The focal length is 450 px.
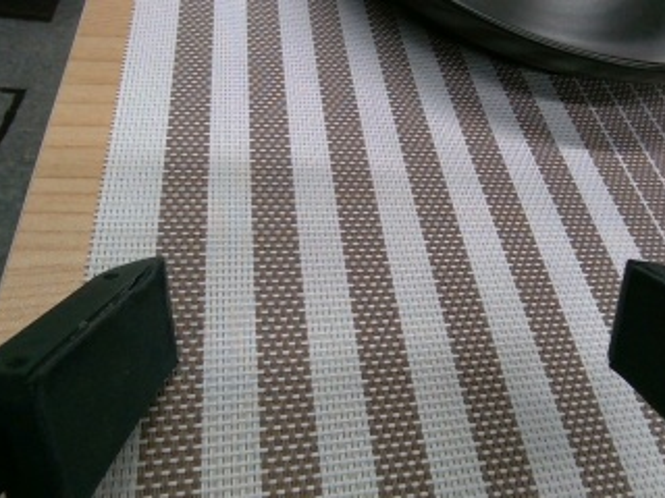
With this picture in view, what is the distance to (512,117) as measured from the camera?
0.154m

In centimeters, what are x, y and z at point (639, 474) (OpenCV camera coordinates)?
(6.8, 5.0, 9.7)

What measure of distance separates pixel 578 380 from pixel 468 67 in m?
0.116

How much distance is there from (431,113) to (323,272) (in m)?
0.072

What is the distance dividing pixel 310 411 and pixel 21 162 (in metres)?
1.019

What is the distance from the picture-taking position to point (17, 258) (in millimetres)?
105

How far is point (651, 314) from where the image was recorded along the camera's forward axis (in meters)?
0.076

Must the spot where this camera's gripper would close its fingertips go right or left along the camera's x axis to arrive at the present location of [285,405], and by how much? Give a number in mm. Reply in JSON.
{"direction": "left", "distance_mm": 24}

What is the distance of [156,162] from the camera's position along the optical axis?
0.402ft

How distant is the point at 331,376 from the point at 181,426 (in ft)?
0.104

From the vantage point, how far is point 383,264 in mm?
116

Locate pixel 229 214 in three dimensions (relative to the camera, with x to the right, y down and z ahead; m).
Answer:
(-0.026, -0.009, 0.117)

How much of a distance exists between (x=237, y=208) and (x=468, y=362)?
0.227 feet

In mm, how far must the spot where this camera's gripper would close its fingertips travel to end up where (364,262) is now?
8

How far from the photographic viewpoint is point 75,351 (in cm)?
6.0

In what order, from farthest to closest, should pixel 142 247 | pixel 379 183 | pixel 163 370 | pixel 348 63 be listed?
1. pixel 348 63
2. pixel 379 183
3. pixel 142 247
4. pixel 163 370

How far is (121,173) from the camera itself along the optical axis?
0.392 ft

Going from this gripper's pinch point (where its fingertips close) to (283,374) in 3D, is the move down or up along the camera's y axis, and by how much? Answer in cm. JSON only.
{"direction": "down", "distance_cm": 2.0}

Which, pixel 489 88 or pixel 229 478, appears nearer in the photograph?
pixel 229 478

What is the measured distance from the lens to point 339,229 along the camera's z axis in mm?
120

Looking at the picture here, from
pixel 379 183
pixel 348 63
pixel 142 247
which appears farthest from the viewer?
pixel 348 63

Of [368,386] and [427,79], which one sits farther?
[427,79]

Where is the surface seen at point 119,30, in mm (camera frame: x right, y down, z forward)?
(-69, -71, 148)

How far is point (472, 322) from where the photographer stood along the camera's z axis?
0.364 feet

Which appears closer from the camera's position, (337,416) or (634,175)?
(337,416)

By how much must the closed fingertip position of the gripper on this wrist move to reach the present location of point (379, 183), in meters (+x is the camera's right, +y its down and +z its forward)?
(-0.001, -0.026, 0.017)
